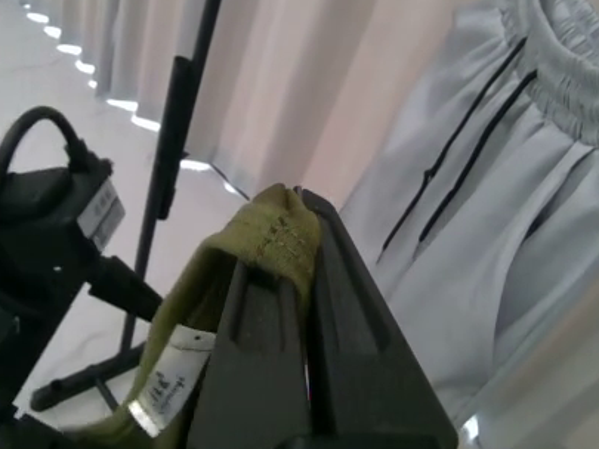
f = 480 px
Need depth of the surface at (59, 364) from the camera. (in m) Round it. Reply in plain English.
Measured from the camera, the surface at (59, 364) is 1.02 metres away.

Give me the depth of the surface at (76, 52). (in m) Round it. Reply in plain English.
From the lens, the surface at (76, 52) is about 2.18 metres away.

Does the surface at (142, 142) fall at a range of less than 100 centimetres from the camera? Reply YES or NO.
NO

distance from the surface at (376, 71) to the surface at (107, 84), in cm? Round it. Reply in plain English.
The surface at (107, 84) lies at a distance from the surface at (376, 71) of about 129 centimetres.

